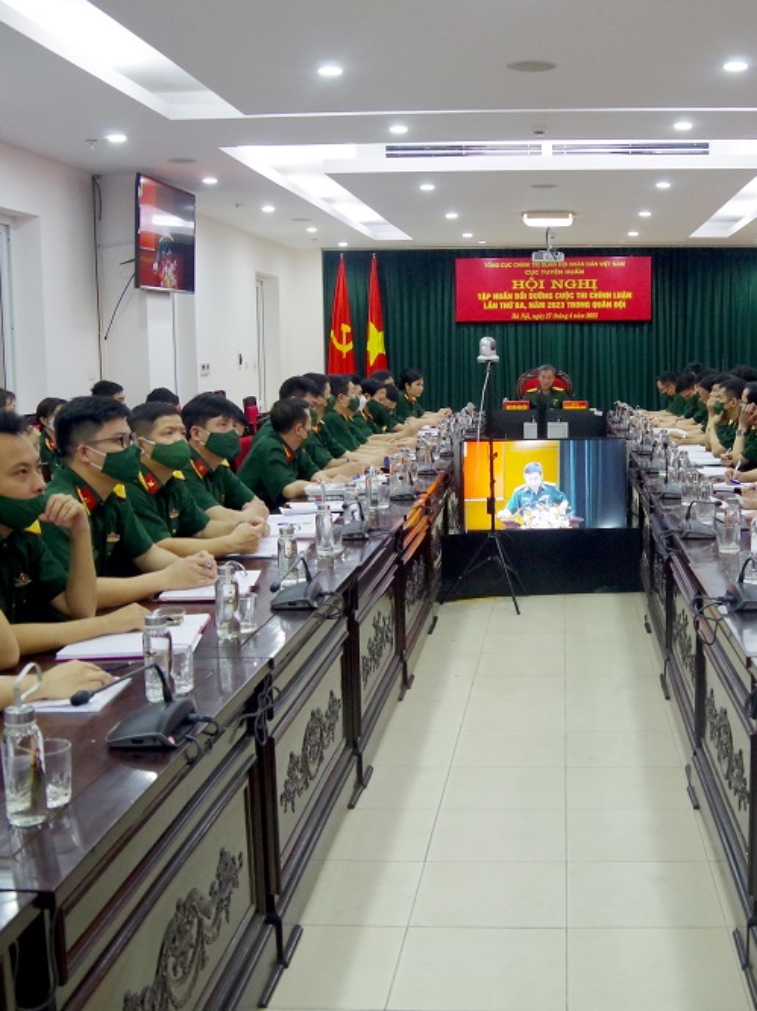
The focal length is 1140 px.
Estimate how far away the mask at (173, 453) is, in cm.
422.0
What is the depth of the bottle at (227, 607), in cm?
286.1
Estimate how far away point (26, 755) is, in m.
1.73
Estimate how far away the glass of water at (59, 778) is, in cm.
188.2
